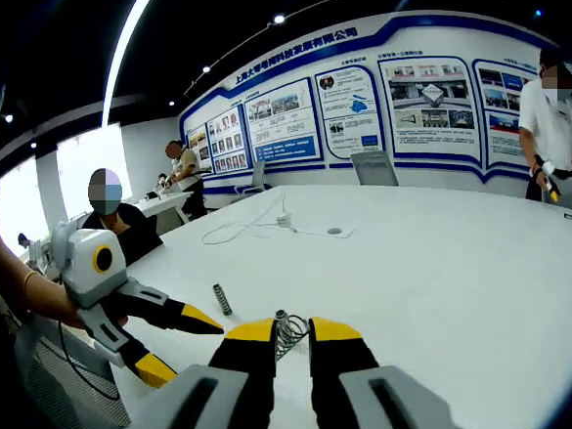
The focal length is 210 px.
Input: does the spot at pixel x=330, y=139 sit further than 100 centimetres away from the lens
Write 1 for yes and 0 for no.
Output: 1
Input: Roughly how far is the spot at pixel x=425, y=287 from the spot at pixel x=343, y=115 in the actual scene in centimetres? Round it. Spell it out.
Output: two hundred eighteen centimetres
Input: How far is the spot at pixel x=425, y=287 from me, looking through this camera in centimetres? Round it. Spell it out.
Output: twenty-seven centimetres
Input: distance camera the spot at pixel x=407, y=133
Answer in centimetres. Round it. Spell it out.
Output: one hundred sixty-eight centimetres
Input: At what distance from the camera does the spot at pixel x=417, y=350 appear in centimetres? Round it. Spell it out.
Output: seventeen centimetres
Input: For this image, determine the depth of the spot at pixel x=343, y=115. Answer in centimetres. Round it. Spell it out.
Output: two hundred three centimetres
Input: Depth estimate for the spot at pixel x=387, y=336, please. Answer in centimetres. Round it. Spell it out.
Output: twenty-one centimetres
Input: Please tell me the depth of the spot at pixel x=310, y=144 as seen from the camera. Answer in centimetres. Round it. Spell it out.
Output: two hundred forty-three centimetres
